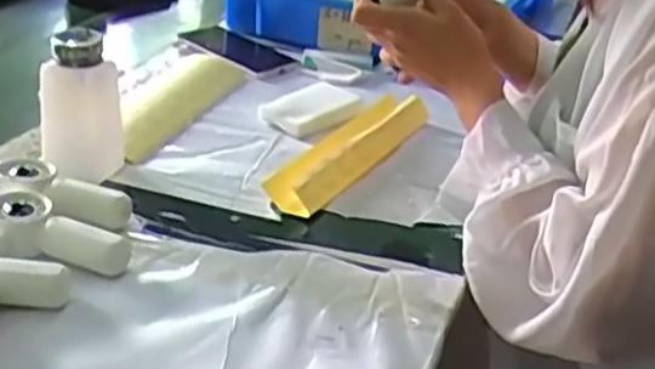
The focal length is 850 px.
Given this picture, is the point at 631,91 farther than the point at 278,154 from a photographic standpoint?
No

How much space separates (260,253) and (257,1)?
1.728ft

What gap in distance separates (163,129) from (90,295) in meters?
0.278

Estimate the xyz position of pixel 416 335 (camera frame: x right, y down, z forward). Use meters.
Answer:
(0.062, 0.105, 0.591)

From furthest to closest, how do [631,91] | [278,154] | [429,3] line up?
[278,154]
[429,3]
[631,91]

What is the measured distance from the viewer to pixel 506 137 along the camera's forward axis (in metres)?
0.639

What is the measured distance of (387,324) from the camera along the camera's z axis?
59.8 cm

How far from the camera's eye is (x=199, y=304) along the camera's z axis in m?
0.603

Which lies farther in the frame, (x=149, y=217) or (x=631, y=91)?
(x=149, y=217)

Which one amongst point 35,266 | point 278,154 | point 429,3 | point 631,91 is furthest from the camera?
point 278,154

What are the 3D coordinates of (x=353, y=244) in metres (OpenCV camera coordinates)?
(0.022, 0.051, 0.718)

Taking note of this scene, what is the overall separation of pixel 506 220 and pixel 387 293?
105mm

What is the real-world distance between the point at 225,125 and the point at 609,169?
1.469 feet

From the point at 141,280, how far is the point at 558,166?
31.7 cm

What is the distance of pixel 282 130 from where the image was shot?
34.41 inches

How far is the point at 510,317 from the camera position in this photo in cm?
63.3

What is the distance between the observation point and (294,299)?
0.611 m

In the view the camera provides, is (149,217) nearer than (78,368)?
No

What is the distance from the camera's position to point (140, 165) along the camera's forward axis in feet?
2.598

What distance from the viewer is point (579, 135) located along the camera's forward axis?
602mm

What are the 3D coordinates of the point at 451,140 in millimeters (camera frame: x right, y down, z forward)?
(132, -47, 900)

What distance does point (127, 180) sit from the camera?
0.764m

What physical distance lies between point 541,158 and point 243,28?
2.015 feet
